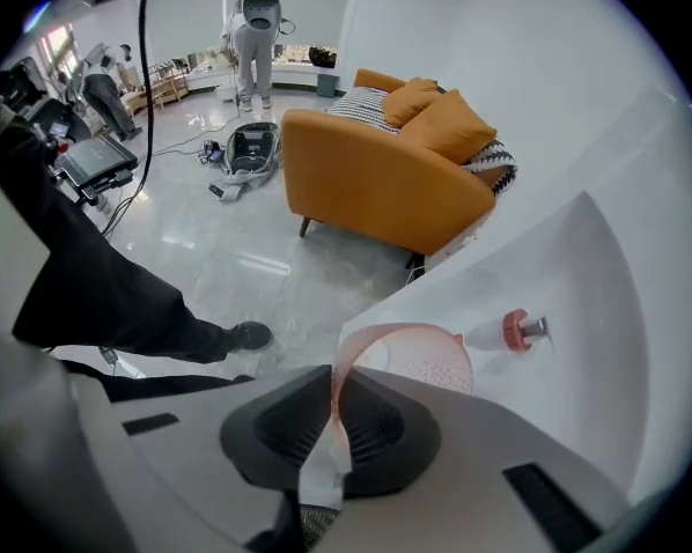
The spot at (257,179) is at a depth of 33.9 inches.
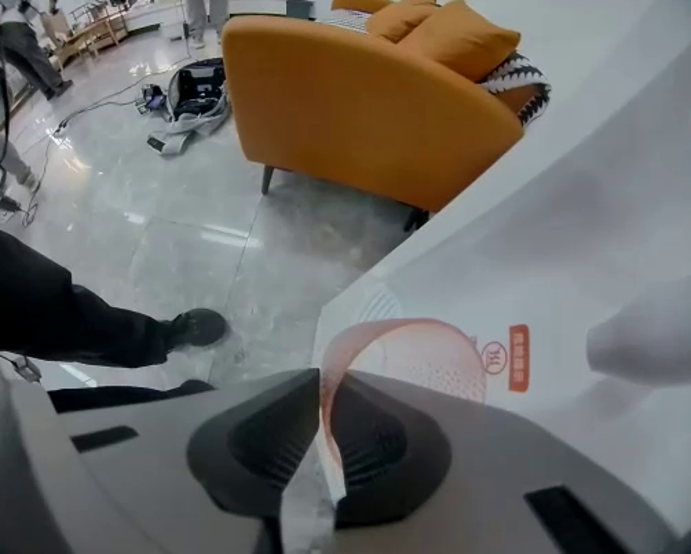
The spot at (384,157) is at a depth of 19.2 inches.
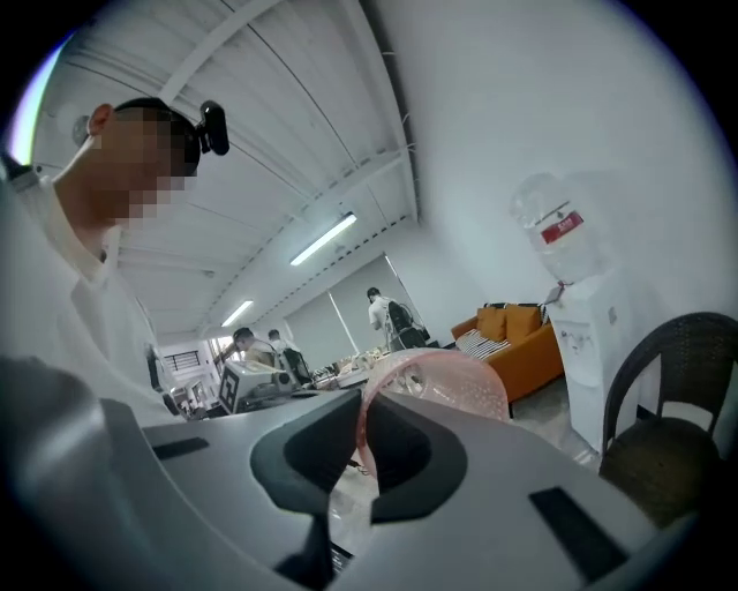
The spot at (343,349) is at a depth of 158.9 inches.
